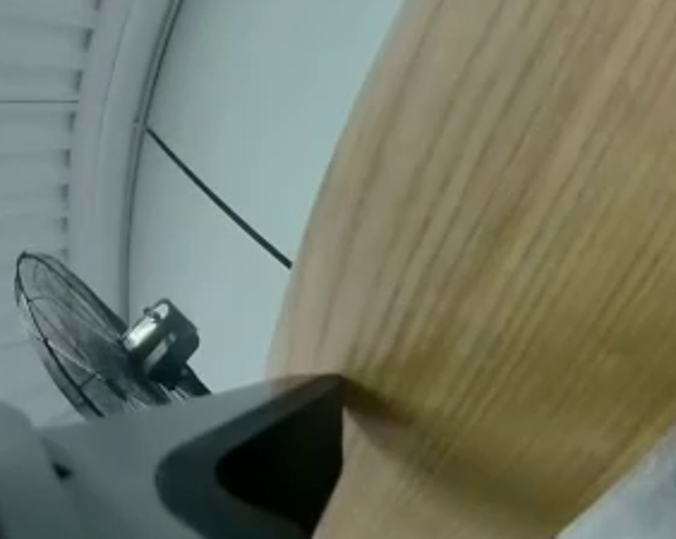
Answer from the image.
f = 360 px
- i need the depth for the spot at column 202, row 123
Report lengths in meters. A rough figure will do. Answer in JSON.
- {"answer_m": 1.8}
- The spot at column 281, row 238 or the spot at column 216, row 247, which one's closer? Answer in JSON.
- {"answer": "spot at column 281, row 238"}
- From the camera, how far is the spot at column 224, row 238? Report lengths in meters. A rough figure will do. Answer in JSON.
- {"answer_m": 1.9}
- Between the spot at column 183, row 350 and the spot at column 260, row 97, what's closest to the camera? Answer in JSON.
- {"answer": "spot at column 183, row 350"}
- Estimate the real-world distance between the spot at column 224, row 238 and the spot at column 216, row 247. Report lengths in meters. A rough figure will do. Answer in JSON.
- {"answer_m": 0.1}
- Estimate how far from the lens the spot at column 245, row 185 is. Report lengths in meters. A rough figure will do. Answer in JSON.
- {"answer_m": 1.7}
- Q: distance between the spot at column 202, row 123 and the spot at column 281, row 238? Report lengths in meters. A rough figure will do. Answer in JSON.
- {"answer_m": 0.7}
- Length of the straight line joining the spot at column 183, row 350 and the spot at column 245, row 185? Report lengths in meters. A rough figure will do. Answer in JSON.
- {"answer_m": 0.9}
